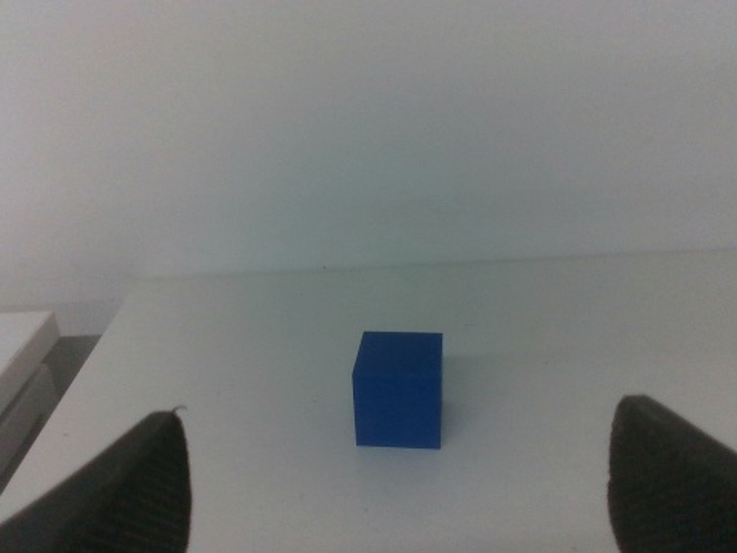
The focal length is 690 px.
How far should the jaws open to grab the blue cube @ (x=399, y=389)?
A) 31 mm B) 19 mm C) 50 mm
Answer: C
